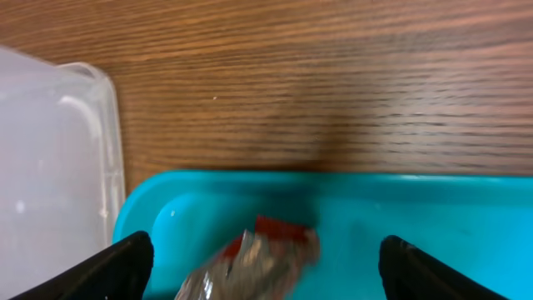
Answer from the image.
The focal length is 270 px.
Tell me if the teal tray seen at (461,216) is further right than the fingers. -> yes
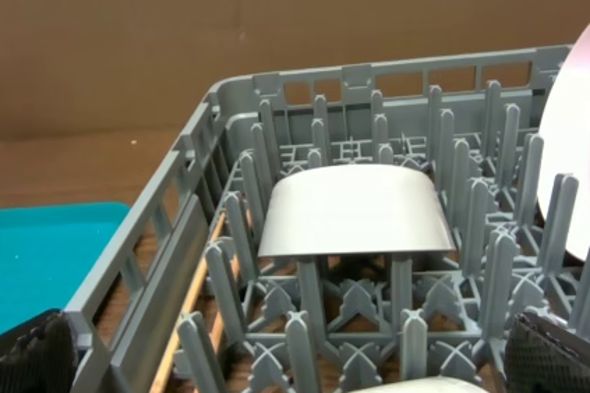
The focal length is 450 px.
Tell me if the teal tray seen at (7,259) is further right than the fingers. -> no
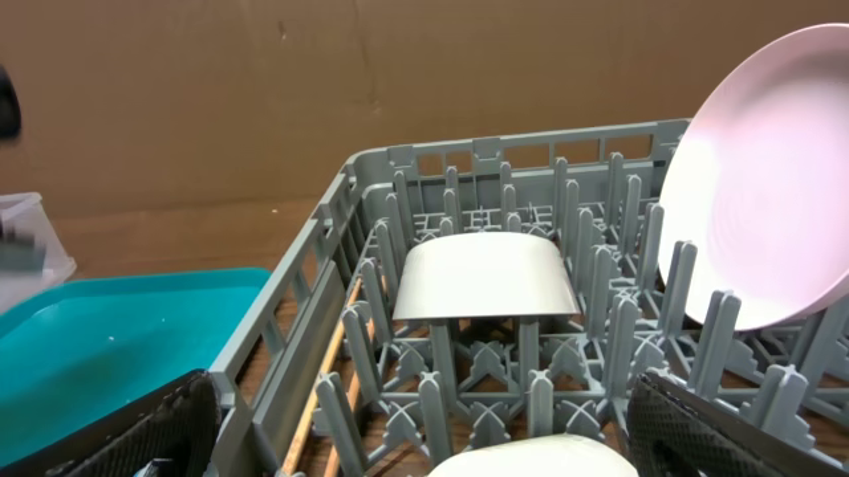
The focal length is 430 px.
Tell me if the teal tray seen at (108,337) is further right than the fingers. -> no
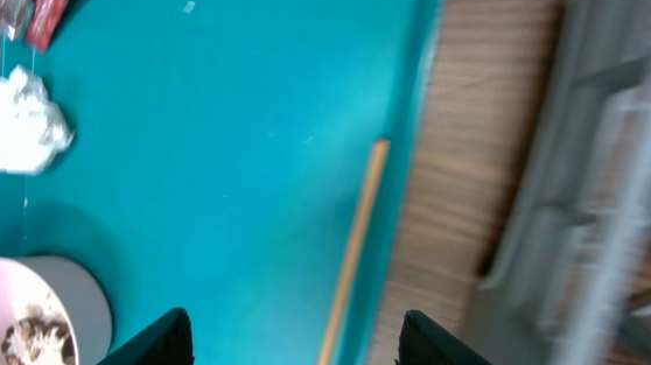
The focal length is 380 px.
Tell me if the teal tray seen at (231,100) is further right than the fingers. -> no
